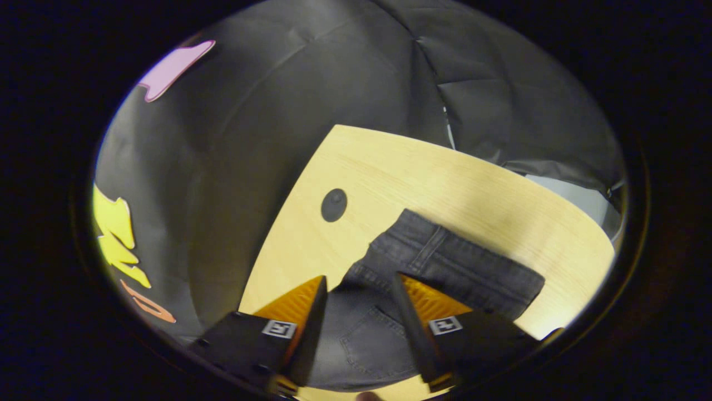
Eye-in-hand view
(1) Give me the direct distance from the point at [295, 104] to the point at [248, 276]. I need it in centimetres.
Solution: 51.6 centimetres.
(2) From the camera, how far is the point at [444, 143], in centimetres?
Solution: 60.5 centimetres.
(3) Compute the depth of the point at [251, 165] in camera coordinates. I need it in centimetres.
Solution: 29.0 centimetres.
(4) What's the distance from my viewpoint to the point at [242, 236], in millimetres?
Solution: 345 millimetres.
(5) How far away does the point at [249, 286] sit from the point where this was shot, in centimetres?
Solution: 38.6 centimetres.
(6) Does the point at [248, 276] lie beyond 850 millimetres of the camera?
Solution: No.
